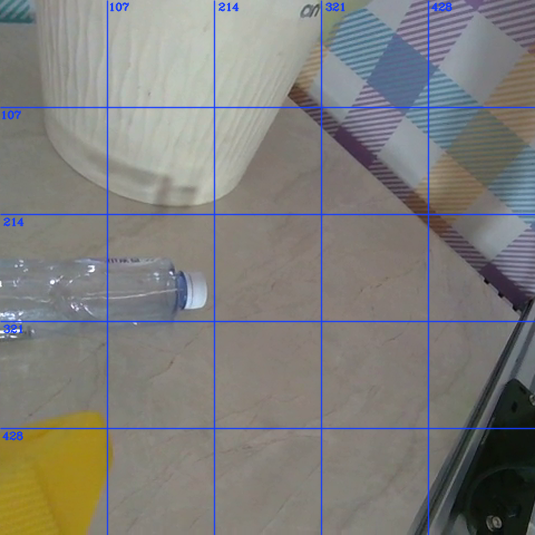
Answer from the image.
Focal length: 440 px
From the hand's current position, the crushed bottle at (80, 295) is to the left.
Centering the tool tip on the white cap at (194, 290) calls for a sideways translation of 10.9 centimeters left.
